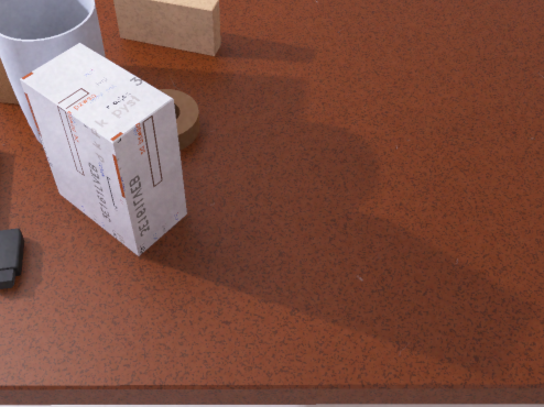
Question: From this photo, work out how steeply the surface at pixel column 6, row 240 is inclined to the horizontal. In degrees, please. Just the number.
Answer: 1

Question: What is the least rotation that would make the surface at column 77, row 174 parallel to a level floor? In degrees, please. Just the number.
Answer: 90

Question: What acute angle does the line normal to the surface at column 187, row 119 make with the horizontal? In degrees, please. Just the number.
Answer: 89

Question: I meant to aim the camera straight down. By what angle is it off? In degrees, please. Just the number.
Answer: 39

